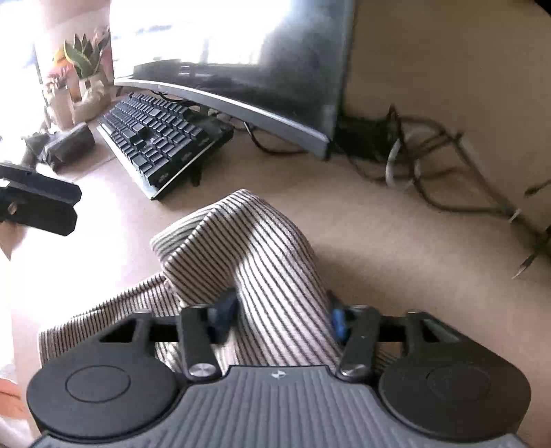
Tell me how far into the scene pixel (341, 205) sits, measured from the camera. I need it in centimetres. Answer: approximately 31.1 cm
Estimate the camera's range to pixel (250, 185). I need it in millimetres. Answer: approximately 341 mm
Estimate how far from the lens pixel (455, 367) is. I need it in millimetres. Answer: approximately 48 mm
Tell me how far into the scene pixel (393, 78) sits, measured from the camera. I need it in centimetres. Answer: approximately 27.7 cm
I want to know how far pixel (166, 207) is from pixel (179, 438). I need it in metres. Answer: approximately 0.313 m
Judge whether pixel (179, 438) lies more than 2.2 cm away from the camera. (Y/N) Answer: Y
